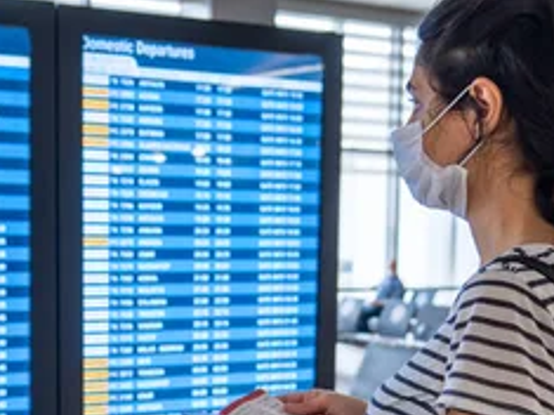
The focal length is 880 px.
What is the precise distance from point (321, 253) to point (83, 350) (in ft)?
2.40

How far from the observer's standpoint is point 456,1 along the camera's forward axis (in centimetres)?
121

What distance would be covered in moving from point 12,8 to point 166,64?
39cm

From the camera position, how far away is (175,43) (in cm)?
225

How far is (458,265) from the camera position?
48.2 ft

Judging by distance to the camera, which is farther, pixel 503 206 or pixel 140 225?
pixel 140 225

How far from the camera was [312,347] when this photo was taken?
2.45 m

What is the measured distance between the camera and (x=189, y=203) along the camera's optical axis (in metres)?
2.29

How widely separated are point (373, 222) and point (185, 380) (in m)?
11.5

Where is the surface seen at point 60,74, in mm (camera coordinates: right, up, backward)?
(-514, 311, -2092)

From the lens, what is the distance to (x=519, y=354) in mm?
969

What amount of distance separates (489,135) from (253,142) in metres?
1.25

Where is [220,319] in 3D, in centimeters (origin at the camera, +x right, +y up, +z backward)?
(-15, -30, -233)

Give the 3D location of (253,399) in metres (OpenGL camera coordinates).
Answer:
(-0.04, -0.31, -1.39)

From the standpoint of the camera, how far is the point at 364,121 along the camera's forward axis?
1317 centimetres

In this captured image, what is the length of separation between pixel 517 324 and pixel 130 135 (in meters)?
1.39

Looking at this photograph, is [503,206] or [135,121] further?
[135,121]

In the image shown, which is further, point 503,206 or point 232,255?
point 232,255

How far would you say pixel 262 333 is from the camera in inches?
94.0

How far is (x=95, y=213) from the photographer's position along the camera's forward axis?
2.15 m

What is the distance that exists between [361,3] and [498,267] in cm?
1189
